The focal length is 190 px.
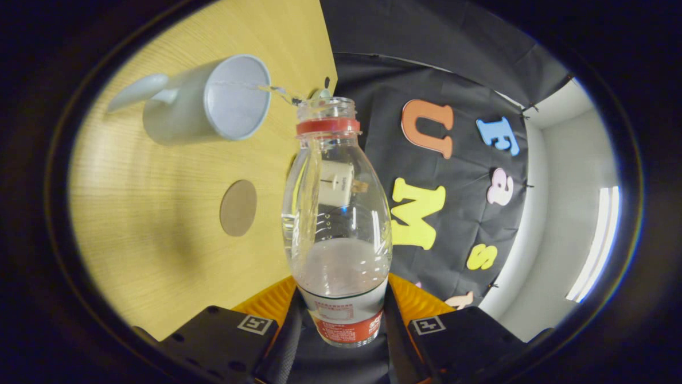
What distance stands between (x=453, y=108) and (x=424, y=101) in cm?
19.7

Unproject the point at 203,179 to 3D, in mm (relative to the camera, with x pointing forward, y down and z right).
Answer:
(219, -23, -198)

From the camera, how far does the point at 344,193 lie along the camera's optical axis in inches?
3.37

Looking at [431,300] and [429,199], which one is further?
[429,199]

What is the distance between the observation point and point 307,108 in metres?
0.087

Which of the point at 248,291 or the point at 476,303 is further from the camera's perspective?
the point at 476,303

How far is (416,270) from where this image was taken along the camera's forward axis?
849 mm

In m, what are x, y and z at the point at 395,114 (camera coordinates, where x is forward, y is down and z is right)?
(0.812, -0.433, 0.260)

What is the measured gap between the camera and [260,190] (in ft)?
1.289

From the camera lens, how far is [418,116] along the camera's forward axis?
0.817 metres

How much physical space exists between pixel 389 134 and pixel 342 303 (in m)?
0.853

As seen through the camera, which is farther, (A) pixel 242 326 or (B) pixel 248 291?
(B) pixel 248 291

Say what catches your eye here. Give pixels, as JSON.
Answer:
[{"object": "red ring", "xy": [327, 126]}, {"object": "wood-grain table", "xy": [143, 229]}]

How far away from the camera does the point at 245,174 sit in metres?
0.327

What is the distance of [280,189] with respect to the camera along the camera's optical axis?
502 mm

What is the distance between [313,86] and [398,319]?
2.358ft

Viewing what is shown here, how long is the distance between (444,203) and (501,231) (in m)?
0.567

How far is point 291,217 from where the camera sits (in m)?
0.091
